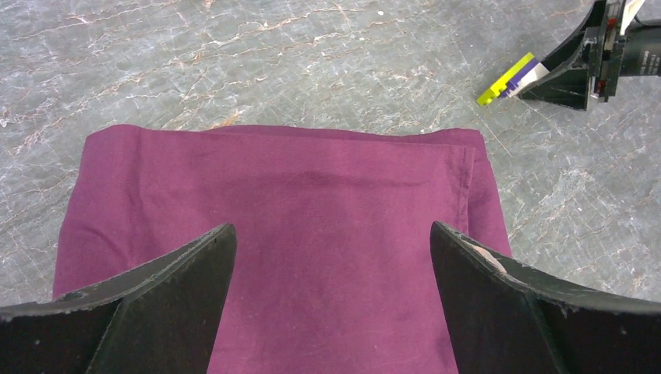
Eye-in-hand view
* **the cloth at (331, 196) forward offset from the gripper tips along the tool axis:** 4.0 inches
